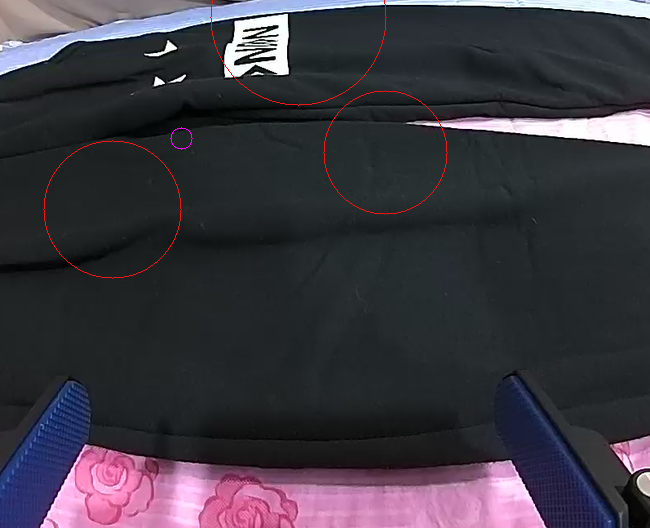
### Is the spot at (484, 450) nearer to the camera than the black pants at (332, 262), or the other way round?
the spot at (484, 450)

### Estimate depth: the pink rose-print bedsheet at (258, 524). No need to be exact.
165 mm

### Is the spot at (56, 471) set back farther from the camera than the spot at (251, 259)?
no

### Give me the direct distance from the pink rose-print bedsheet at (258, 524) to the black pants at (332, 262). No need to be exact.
124 mm

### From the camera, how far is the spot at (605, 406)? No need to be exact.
179 mm

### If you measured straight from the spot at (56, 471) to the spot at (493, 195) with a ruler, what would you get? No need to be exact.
234 mm

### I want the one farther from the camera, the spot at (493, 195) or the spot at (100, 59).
the spot at (100, 59)

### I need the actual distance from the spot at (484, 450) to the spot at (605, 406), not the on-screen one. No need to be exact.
58 mm

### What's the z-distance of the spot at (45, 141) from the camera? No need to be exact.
320 mm

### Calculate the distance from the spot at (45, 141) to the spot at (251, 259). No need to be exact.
205 mm

